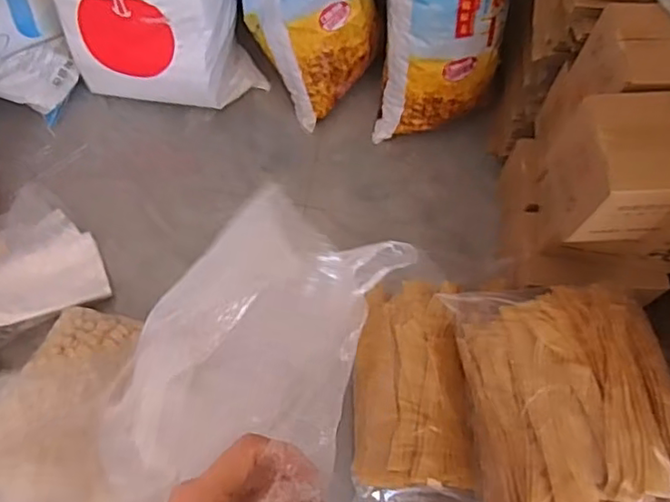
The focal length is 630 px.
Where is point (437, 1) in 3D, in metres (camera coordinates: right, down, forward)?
(0.209, -0.525, 1.342)

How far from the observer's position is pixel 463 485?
1240 mm

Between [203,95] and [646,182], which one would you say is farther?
[203,95]

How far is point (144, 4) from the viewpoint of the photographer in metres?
1.32

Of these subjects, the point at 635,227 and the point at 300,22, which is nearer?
the point at 635,227

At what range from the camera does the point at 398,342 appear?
1.31m

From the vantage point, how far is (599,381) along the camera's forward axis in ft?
3.41

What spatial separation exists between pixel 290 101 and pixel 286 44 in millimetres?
150

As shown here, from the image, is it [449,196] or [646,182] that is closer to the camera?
[646,182]

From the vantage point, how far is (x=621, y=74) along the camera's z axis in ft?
3.42

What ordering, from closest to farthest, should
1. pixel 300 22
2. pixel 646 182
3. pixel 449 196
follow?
pixel 646 182 < pixel 300 22 < pixel 449 196

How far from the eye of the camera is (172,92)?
152.0 cm

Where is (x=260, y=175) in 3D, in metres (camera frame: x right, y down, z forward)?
(-0.199, -0.194, 1.607)

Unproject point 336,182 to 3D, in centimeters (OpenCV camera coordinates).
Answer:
(-0.3, -17.7, 161.5)

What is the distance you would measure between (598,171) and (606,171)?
18mm

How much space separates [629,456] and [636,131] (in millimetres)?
493

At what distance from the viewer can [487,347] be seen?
3.831 feet

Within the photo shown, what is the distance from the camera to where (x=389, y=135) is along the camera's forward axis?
5.235ft

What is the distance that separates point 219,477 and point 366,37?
1391mm

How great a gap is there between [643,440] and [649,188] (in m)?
0.39

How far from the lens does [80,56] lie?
1.45 metres

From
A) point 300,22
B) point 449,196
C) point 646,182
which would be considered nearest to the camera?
point 646,182

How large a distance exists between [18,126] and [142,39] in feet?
1.49
